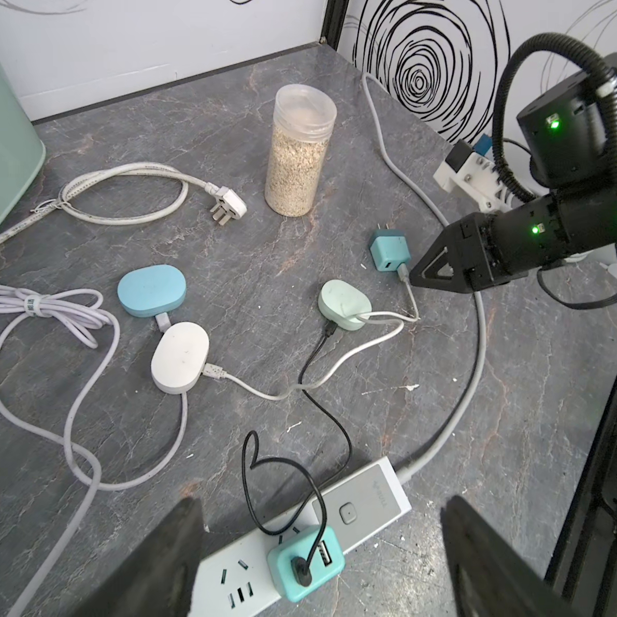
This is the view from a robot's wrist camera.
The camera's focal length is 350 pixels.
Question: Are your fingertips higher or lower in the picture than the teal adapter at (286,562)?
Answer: The fingertips are higher in the picture.

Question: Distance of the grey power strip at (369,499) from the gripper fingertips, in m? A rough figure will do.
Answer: approx 0.21 m

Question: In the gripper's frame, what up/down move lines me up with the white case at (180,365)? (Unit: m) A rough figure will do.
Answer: The TCP, moving up or down in the gripper's own frame to center on the white case at (180,365), needs to go 0.09 m down.

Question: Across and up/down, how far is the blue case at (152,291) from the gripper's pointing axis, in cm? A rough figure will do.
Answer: Aligning the claw with the blue case at (152,291) in the gripper's own frame takes 16 cm to the left and 5 cm down.

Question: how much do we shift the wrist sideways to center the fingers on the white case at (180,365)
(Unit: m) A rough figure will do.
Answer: Maybe 0.12 m to the left.

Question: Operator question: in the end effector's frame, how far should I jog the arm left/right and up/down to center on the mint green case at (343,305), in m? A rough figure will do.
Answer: The gripper should go 0.02 m to the right and 0.08 m down.

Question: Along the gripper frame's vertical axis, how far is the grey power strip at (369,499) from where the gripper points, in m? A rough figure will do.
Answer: The gripper should go 0.17 m down.

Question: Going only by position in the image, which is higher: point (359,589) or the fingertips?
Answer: In the image, the fingertips appear higher than point (359,589).

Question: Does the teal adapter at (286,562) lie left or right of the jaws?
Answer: Left, no doubt.

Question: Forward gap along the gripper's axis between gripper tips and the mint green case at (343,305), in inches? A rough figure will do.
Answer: 11 in in the pointing direction.

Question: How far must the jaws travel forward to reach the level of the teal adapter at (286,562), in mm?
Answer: Looks like 62 mm.

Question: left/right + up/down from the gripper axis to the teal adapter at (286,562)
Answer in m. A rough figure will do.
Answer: To center the teal adapter at (286,562) on the tool axis, the gripper moves 0.02 m to the left and 0.14 m down.

